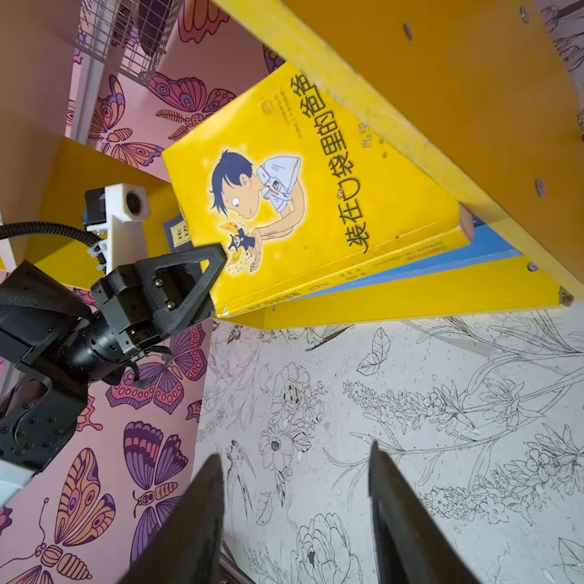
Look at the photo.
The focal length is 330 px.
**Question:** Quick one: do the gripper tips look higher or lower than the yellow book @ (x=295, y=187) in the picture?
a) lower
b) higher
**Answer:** a)

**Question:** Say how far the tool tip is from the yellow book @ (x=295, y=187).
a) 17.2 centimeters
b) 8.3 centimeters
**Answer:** a)

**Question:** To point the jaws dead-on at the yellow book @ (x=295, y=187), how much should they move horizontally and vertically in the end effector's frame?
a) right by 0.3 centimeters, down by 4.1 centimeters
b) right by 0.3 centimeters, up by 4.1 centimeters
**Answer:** b)

